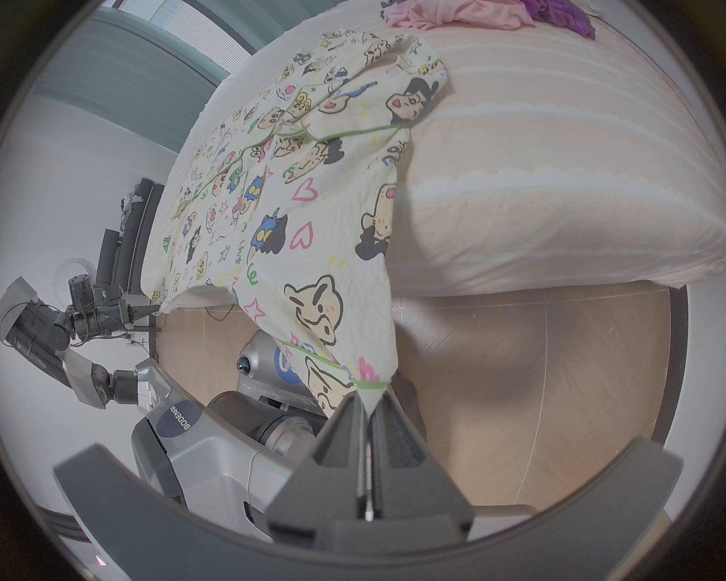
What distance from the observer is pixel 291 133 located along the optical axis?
0.567 feet

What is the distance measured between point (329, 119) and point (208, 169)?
37.2cm

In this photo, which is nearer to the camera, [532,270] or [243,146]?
[532,270]

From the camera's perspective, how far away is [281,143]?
0.184 metres

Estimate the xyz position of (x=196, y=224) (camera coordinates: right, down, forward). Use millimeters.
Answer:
(-305, -121, 282)

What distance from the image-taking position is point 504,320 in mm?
436

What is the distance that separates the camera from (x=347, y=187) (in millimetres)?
123

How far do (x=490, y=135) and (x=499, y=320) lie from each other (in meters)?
0.462

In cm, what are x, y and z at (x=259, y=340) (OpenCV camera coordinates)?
(-23.1, 11.2, 40.4)

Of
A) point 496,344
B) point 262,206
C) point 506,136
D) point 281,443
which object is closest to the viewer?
point 506,136

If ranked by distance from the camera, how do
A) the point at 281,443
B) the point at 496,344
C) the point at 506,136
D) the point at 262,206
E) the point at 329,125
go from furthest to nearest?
the point at 496,344 → the point at 281,443 → the point at 262,206 → the point at 329,125 → the point at 506,136

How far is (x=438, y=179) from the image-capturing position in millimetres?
128

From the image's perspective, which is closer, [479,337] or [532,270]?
[532,270]

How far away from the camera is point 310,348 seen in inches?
4.76

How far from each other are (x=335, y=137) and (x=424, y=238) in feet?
0.379

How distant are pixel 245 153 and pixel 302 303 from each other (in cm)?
27.7

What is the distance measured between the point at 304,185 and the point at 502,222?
0.151 metres

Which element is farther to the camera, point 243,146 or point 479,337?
point 479,337

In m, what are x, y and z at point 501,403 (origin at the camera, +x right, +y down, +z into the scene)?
(0.365, 0.294, 0.399)

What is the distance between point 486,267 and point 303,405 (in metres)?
0.350

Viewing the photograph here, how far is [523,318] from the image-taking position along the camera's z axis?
0.417 m

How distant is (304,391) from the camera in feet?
1.024

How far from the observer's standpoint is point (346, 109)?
0.140m
